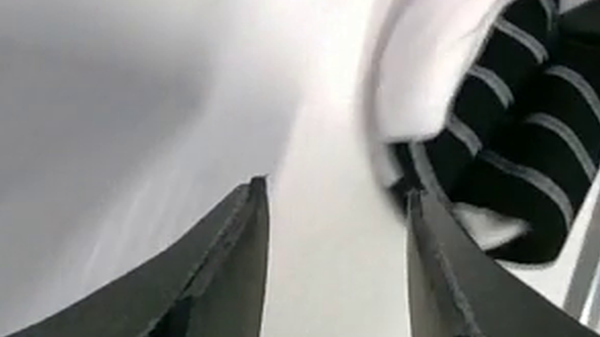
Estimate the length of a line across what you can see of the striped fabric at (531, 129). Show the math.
True span ~ 4.9 cm
Edges: (464, 78), (593, 175)
Span in pixels = sqrt((593 - 464)**2 + (175 - 78)**2) = 161 px
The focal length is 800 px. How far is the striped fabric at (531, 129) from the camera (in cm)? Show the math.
Depth = focal length * true span / span in pixels = 800 * 4.9 / 161 = 24.3 cm
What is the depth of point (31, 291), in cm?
16.1
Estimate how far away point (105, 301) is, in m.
0.09
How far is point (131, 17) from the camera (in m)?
0.17
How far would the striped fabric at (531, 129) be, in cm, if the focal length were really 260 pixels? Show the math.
Depth = focal length * true span / span in pixels = 260 * 4.9 / 161 = 7.9 cm
